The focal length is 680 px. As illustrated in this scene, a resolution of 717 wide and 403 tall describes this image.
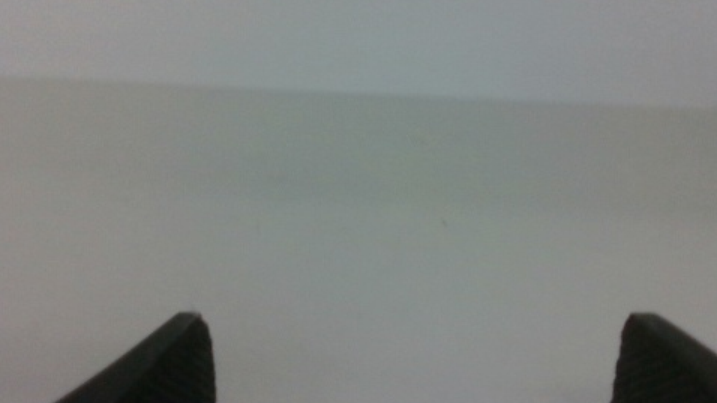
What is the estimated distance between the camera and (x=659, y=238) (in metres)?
0.429

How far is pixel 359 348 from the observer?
351mm

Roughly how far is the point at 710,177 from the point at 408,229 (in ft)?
0.769

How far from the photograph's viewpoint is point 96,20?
669 millimetres

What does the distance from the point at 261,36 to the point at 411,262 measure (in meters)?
0.332

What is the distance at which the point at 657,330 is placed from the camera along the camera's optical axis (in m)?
0.105

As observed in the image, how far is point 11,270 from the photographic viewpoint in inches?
16.28

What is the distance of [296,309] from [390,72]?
13.02 inches

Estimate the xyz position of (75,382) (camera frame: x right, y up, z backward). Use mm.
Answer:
(-136, -87, -338)

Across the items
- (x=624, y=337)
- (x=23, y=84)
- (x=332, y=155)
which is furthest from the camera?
(x=23, y=84)

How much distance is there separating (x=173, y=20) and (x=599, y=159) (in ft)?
1.358

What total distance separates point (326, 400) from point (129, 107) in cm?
38.3

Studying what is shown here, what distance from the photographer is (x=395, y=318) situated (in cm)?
36.9

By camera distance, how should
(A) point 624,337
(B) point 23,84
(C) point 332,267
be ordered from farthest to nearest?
(B) point 23,84 > (C) point 332,267 > (A) point 624,337

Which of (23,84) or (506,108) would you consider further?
(23,84)

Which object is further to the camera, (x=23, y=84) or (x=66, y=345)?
(x=23, y=84)

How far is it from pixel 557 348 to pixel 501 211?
0.128 metres

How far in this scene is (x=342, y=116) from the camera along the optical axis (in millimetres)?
594

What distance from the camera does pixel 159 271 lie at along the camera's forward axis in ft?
1.347

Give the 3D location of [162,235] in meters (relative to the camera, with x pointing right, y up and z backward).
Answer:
(-0.125, -0.022, -0.442)

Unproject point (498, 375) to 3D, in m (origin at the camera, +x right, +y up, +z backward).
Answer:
(0.069, -0.085, -0.334)

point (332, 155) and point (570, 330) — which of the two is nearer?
point (570, 330)

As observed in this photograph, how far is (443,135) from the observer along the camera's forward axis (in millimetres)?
559
